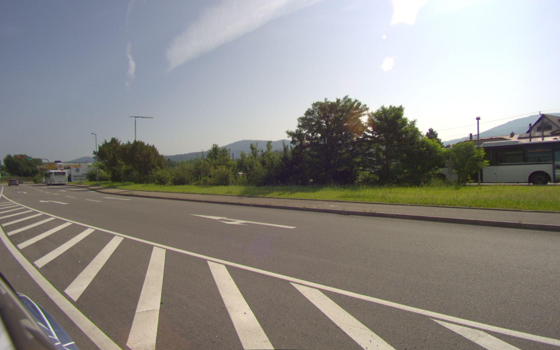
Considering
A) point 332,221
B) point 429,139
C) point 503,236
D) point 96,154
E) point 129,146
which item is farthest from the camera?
point 96,154

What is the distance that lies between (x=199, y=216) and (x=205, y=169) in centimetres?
1919

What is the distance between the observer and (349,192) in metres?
16.3

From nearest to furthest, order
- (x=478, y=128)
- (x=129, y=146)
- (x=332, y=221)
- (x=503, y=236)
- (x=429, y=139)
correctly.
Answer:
(x=503, y=236) → (x=332, y=221) → (x=478, y=128) → (x=429, y=139) → (x=129, y=146)

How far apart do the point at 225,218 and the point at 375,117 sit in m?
15.4

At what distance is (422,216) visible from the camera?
935cm

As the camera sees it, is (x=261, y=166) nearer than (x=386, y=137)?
No

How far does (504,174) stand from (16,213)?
29044mm

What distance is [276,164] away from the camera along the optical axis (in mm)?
26010

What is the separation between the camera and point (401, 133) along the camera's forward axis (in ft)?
66.4

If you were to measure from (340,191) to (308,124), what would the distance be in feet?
25.4

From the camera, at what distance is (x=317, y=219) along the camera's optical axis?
10.1 metres

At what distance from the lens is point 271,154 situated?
1106 inches

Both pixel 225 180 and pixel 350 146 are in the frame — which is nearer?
pixel 350 146

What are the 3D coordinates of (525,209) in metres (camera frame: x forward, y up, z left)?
(9.44, -1.12, -8.11)

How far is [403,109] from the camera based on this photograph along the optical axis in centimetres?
2089

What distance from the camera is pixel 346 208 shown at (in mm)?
11513

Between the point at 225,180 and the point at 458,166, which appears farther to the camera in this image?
the point at 225,180

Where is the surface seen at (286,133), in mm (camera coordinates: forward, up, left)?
(24258, 3277, -902)

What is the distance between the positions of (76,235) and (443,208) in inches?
457

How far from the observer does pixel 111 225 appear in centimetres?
936

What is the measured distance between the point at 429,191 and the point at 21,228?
16.8m

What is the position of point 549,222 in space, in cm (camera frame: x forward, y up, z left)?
(768, -125, -721)
